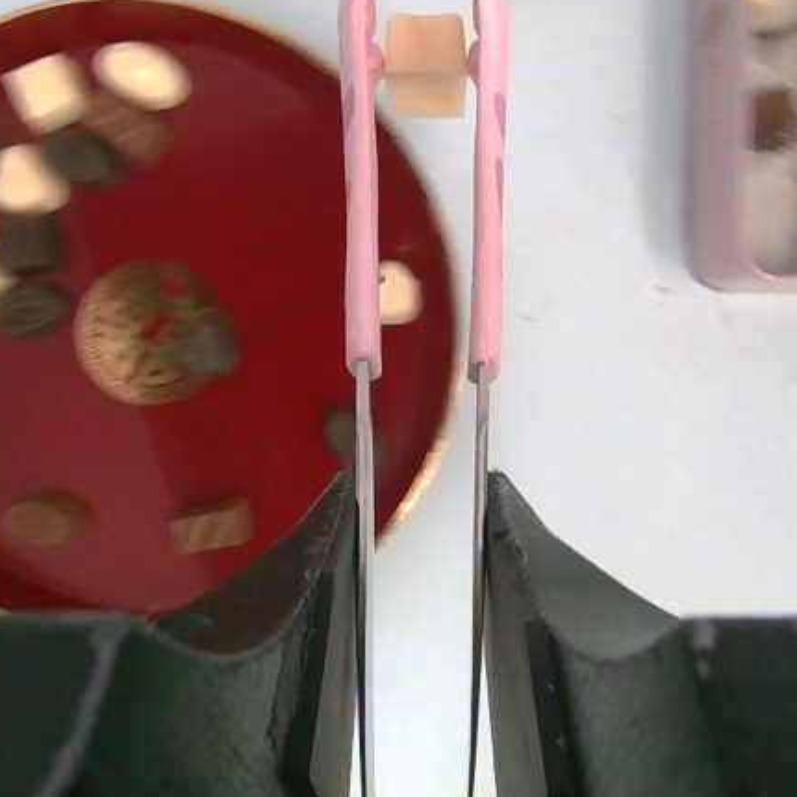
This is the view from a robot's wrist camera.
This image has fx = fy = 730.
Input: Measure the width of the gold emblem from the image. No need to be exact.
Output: 52 mm
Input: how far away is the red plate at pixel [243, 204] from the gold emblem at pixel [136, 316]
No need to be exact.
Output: 75 mm
